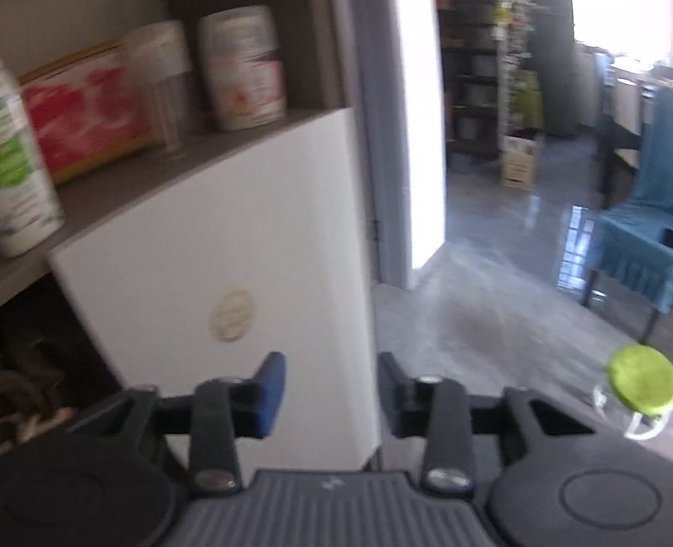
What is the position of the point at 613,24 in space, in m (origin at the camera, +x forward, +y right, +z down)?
(2.288, 2.407, -2.154)

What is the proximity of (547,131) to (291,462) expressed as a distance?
356.8 centimetres

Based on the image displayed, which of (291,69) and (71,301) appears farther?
(291,69)

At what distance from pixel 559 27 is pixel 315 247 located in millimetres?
3534

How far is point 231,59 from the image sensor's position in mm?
400

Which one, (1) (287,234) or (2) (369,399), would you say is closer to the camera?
(1) (287,234)

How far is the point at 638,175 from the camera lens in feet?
4.239

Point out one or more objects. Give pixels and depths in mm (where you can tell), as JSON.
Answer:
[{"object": "white cabinet door", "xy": [231, 262], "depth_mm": 395}, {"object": "spray bottle", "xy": [0, 128]}, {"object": "red box", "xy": [80, 111], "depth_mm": 383}, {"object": "blue-covered chair", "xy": [659, 213], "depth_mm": 1212}]

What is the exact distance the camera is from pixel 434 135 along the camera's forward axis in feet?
4.927

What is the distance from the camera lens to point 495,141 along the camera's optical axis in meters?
2.537

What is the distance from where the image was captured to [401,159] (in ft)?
4.483

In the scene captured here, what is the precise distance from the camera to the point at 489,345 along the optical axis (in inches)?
54.54

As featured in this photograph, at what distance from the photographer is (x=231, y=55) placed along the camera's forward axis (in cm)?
39.7

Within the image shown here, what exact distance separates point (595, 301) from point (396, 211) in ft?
3.181

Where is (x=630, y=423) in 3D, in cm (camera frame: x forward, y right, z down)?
(93.8, 93.3, 47.9)

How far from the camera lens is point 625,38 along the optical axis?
2269mm

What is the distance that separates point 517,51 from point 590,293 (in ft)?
5.909

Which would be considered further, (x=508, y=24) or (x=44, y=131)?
(x=508, y=24)
